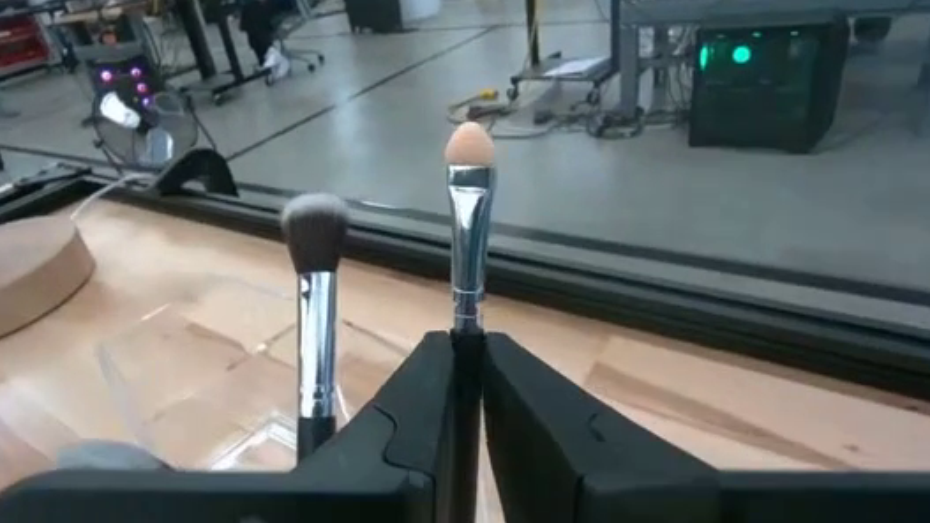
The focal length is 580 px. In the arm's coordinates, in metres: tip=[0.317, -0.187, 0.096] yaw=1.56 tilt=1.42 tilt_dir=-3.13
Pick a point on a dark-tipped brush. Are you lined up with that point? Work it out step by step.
Dark-tipped brush: pixel (315, 294)
Where the gripper would land if lowered straight down: (465, 350)
Gap right in the image ≈ -0.044 m
Gap up in the image ≈ 0.064 m
Image right, in the arm's axes = (cos(yaw), sin(yaw)) = (cos(1.56), sin(1.56)) = (0.011, 1.000)
Image up, in the arm's axes = (-sin(yaw), cos(yaw)) = (-1.000, 0.011)
Move = gap right · image right + gap up · image up = -0.044 · (0.011, 1.000) + 0.064 · (-1.000, 0.011) = (-0.064, -0.043) m
Target = tip + move = (0.317, -0.187) + (-0.064, -0.043) = (0.253, -0.230) m
Length of the move = √((-0.064)² + (-0.043)²) = 0.077 m
Lined up (within 0.02 m)? 0.077 ≥ 0.02, so no
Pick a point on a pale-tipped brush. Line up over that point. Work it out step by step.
Pale-tipped brush: pixel (466, 235)
Where the gripper would land if lowered straight down: (465, 350)
Gap right in the image ≈ 0.003 m
Gap up in the image ≈ 0.006 m
Image right, in the arm's axes = (cos(yaw), sin(yaw)) = (cos(1.56), sin(1.56)) = (0.011, 1.000)
Image up, in the arm's axes = (-sin(yaw), cos(yaw)) = (-1.000, 0.011)
Move = gap right · image right + gap up · image up = 0.003 · (0.011, 1.000) + 0.006 · (-1.000, 0.011) = (-0.006, 0.003) m
Target = tip + move = (0.317, -0.187) + (-0.006, 0.003) = (0.311, -0.184) m
Length of the move = √((-0.006)² + 0.003²) = 0.007 m
Lined up before the move (within 0.02 m)? 0.007 < 0.02, so yes
